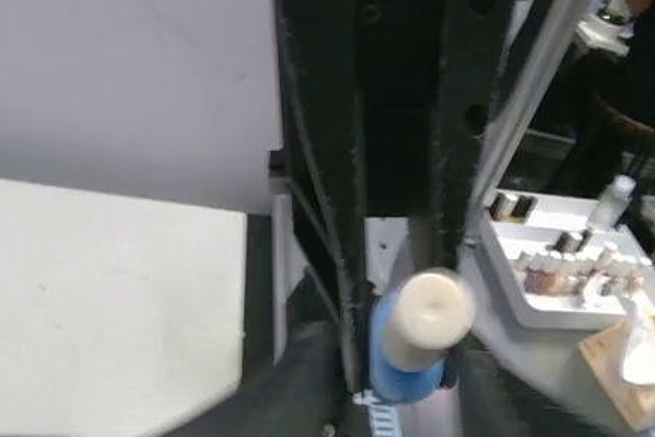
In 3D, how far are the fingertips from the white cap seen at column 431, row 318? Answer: 2.0 centimetres
